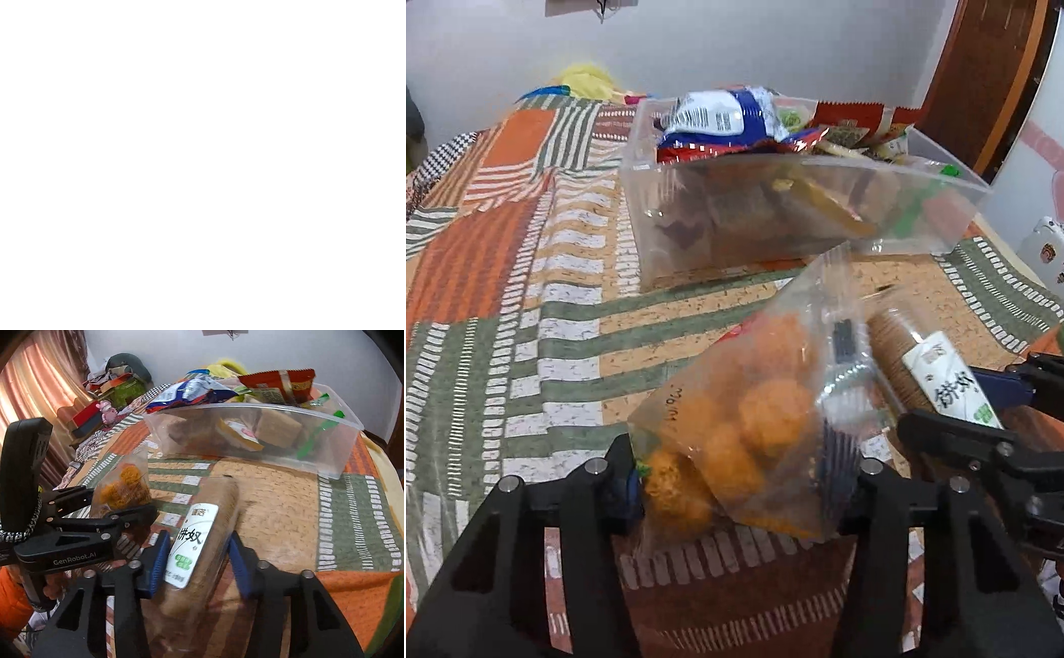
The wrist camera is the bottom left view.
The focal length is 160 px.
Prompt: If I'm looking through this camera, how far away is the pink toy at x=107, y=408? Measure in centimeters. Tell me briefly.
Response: The camera is 83.2 centimeters from the pink toy at x=107, y=408.

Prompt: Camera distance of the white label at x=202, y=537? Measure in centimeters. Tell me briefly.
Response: The camera is 9.2 centimeters from the white label at x=202, y=537.

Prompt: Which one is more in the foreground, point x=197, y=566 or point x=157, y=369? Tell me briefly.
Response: Going with point x=197, y=566.

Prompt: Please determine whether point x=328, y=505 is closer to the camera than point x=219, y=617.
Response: No.

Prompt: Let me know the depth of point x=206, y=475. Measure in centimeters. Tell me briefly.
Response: Looks like 16.7 centimeters.

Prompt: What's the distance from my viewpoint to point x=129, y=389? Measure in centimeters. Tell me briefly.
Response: It's 123.8 centimeters away.

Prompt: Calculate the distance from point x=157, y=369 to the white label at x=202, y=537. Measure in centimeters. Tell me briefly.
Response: Close to 185.9 centimeters.

